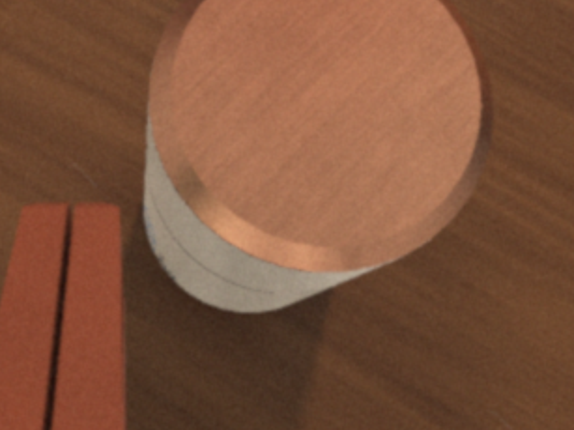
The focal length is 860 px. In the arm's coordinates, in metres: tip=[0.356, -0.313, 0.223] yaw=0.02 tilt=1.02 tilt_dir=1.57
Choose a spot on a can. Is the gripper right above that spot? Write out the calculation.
Can: pixel (309, 124)
Where the gripper would land if lowered vertically: (116, 321)
Gap right in the picture ≈ 0.039 m
Gap up in the picture ≈ 0.029 m
Picture right, in the arm's axes = (cos(yaw), sin(yaw)) = (cos(0.02), sin(0.02)) = (1.000, 0.020)
Picture up, in the arm's axes = (-sin(yaw), cos(yaw)) = (-0.020, 1.000)
Move = gap right × picture right + gap up × picture up = 0.039 × (1.000, 0.020) + 0.029 × (-0.020, 1.000) = (0.038, 0.030) m
Target = tip + move = (0.356, -0.313) + (0.038, 0.030) = (0.394, -0.283) m
Length of the move = √(0.038² + 0.030²) = 0.048 m
Lined up (within 0.02 m)? 0.048 ≥ 0.02, so no
